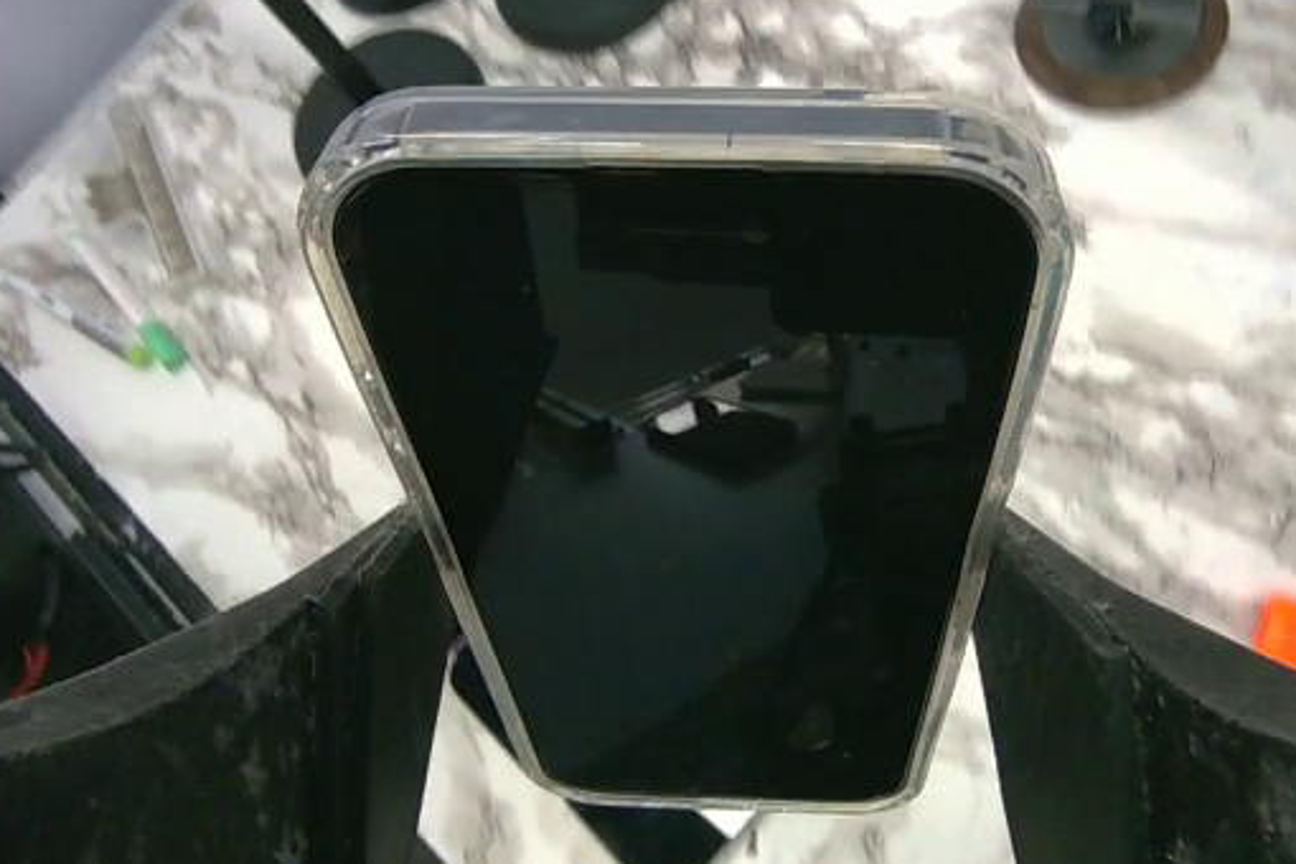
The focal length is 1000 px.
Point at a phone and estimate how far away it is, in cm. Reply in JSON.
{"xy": [700, 351], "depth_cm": 10.8}
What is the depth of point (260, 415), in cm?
51.0
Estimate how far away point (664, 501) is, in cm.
12.7
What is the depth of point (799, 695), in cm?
16.2
